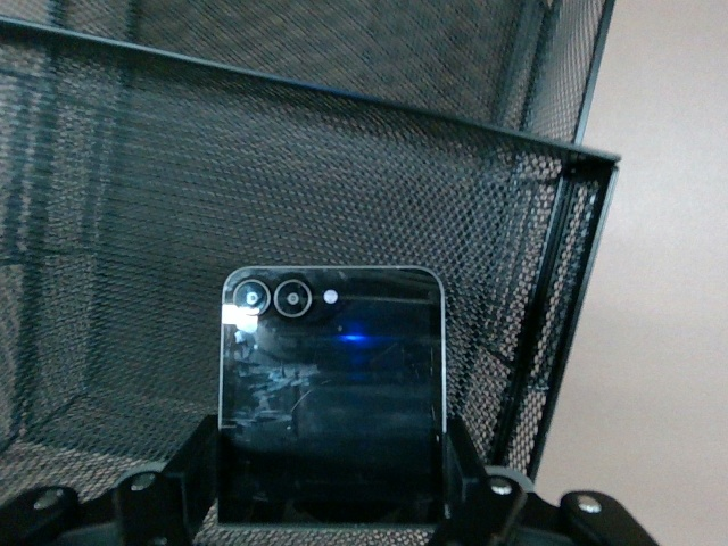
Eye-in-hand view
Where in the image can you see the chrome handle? I can't answer that: there isn't a chrome handle in the photo.
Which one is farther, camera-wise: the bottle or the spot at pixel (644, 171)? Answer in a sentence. I don't see the bottle anywhere in the frame.
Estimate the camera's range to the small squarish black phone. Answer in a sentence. It's roughly 143mm from the lens.
